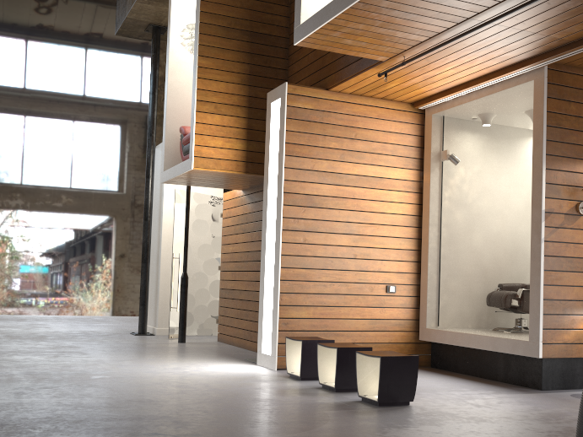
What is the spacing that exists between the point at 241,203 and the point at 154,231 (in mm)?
2660

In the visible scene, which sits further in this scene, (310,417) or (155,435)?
(310,417)

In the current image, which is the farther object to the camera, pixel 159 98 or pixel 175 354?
pixel 159 98

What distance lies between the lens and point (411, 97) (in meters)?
8.46

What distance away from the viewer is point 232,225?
11.1 m

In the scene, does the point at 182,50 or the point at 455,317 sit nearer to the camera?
the point at 455,317

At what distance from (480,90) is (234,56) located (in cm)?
306

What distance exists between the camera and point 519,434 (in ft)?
15.6

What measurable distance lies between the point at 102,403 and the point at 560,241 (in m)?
4.26

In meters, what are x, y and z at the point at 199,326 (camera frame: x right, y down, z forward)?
(-1.48, 1.75, 12.07)

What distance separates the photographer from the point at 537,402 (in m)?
6.11

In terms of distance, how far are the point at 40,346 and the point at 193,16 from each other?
4.90 m

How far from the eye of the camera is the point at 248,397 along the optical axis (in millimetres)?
5957

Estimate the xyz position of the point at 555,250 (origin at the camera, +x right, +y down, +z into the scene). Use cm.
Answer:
(244, 29, 680)

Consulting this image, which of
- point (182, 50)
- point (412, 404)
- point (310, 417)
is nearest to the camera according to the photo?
point (310, 417)

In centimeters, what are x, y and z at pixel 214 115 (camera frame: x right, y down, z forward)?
(-91, -123, 901)

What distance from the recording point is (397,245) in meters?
8.52

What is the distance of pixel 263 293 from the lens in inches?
327

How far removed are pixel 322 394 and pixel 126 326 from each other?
28.6ft

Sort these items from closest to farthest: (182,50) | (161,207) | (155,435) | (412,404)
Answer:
1. (155,435)
2. (412,404)
3. (182,50)
4. (161,207)

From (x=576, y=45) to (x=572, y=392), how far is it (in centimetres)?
312

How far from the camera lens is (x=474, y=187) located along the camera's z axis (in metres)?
8.76

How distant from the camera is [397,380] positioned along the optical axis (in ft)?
18.8
